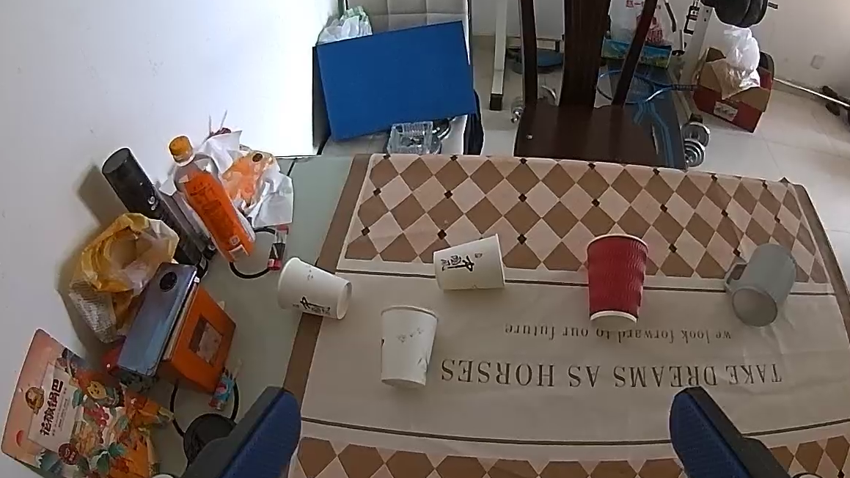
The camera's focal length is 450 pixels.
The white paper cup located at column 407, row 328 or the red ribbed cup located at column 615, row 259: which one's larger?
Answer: The red ribbed cup
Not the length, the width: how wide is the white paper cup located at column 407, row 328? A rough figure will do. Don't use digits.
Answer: Six centimetres
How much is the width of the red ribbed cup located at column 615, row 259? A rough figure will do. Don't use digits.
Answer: Seven centimetres
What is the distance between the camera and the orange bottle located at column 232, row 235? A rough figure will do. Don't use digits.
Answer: Sixty-one centimetres
